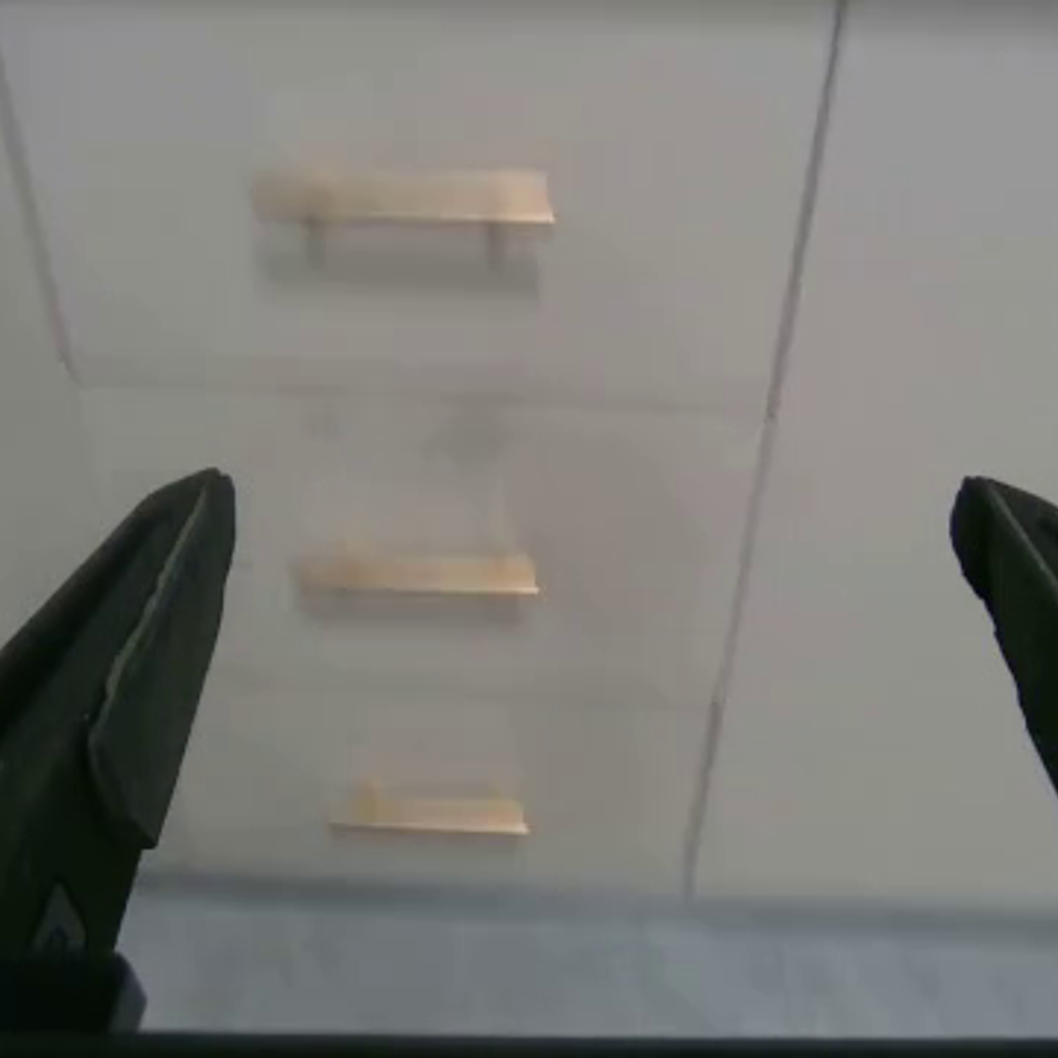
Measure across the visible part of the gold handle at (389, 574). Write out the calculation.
True size: about 15.5 cm
Endpoints: (295, 574), (536, 574)
Size in the image = 536 - 295 = 241 px
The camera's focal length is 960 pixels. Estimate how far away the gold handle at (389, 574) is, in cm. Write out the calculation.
Distance from the camera = focal length * true size / size in the image = 960 * 15.5 / 241 = 61.7 cm
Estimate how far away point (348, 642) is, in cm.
65.3
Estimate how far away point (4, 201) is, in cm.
48.3
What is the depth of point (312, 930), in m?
0.800
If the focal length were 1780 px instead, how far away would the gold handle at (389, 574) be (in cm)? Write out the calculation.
Distance from the camera = focal length * true size / size in the image = 1780 * 15.5 / 241 = 114.5 cm
